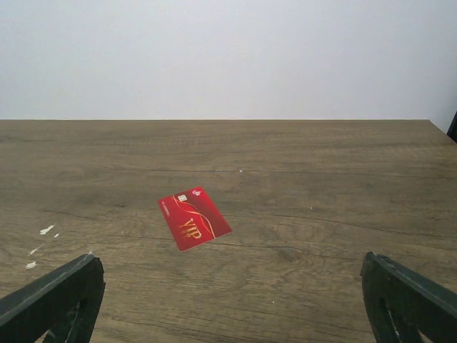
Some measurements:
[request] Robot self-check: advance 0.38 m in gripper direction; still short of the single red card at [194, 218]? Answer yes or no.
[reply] No
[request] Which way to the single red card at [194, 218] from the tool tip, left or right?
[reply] Left
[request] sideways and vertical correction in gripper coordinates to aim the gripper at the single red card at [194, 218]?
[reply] Left: 0.038 m, down: 0.096 m
